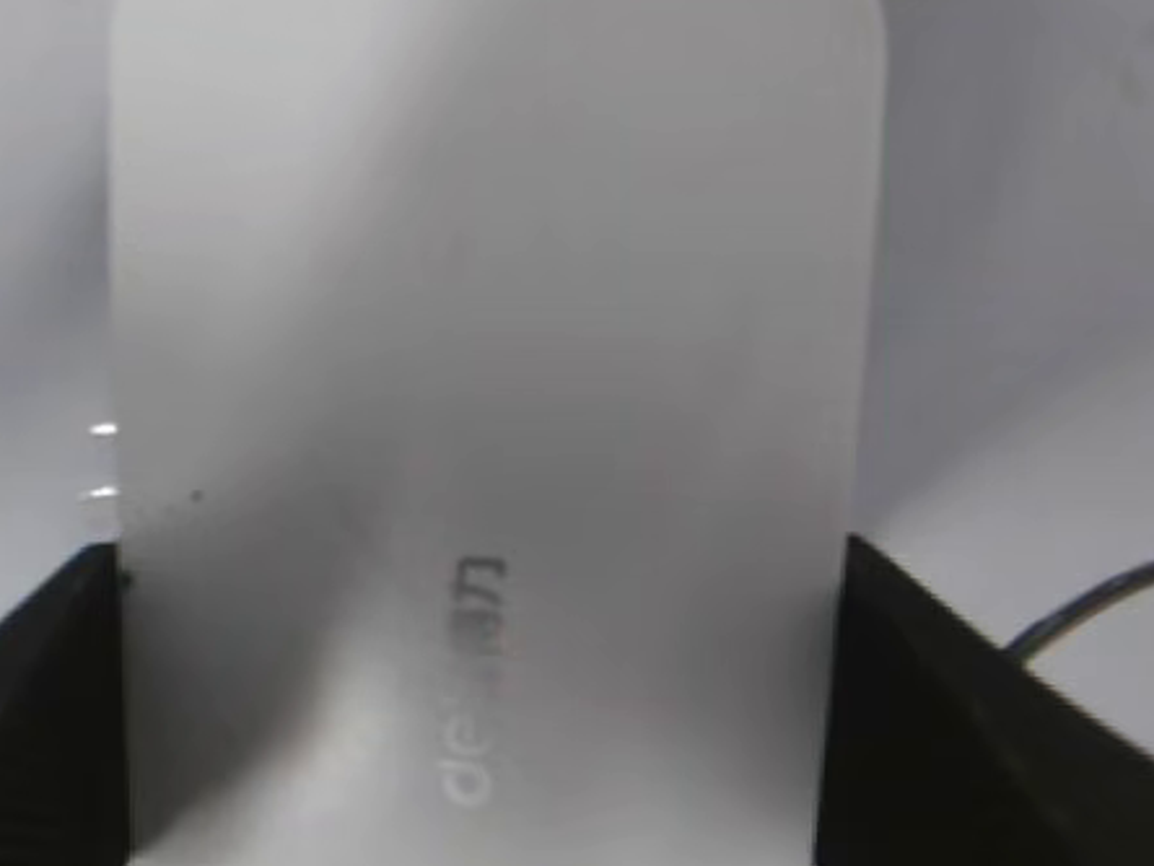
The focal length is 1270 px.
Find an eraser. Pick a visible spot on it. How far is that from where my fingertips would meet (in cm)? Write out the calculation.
Where the fingertips would meet: pixel (468, 626), depth ≈ 12.1 cm
Eraser: pixel (488, 436), depth ≈ 10.5 cm
Ahead = object depth − fingertip depth = 10.5 − 12.1 = -1.6 cm
Right of the fingertips ≈ 0.2 cm
Down from the fingertips ≈ -1.9 cm
Total distance = √(ahead² + right² + down²) = √((-1.6)² + 0.2² + (-1.9)²) = 2.5 cm
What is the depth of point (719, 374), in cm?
10.4
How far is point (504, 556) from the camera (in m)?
0.106
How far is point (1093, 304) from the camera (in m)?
0.151
